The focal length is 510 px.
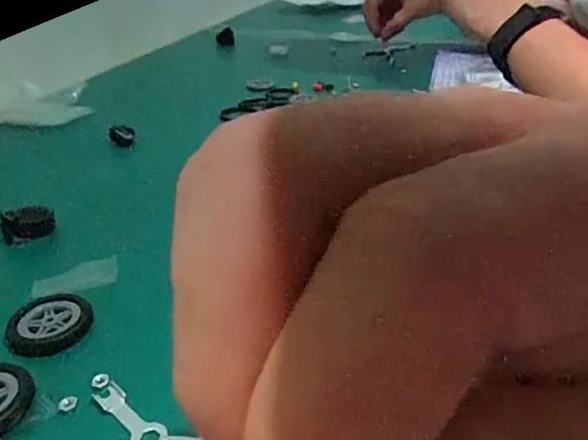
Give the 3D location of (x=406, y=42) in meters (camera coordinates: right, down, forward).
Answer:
(0.169, -0.267, 0.761)

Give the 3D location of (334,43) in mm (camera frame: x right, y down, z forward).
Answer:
(64, -278, 797)

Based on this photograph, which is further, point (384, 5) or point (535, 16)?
point (384, 5)

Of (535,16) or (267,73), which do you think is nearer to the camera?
(535,16)

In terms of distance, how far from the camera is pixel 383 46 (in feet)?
2.396

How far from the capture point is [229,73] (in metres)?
0.840

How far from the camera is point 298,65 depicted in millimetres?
813

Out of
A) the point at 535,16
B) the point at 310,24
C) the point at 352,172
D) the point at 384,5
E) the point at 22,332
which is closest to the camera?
the point at 352,172

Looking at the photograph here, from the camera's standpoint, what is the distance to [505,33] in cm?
45.4

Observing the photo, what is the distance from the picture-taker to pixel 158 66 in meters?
0.763

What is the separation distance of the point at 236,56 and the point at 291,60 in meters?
0.103

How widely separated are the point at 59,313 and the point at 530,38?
0.439 meters

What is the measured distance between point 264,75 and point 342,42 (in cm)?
13.8

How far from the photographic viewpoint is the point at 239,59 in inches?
32.80

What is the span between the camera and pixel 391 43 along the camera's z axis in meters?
0.745

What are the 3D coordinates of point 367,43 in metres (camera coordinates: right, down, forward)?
(0.114, -0.274, 0.790)

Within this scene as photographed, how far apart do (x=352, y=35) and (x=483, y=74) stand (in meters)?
0.269

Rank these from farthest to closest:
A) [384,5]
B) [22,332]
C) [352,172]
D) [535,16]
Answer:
1. [384,5]
2. [535,16]
3. [22,332]
4. [352,172]

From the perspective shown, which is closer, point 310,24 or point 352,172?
point 352,172

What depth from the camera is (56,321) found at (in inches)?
9.55

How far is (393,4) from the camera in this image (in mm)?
771

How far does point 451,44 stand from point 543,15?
0.293 meters
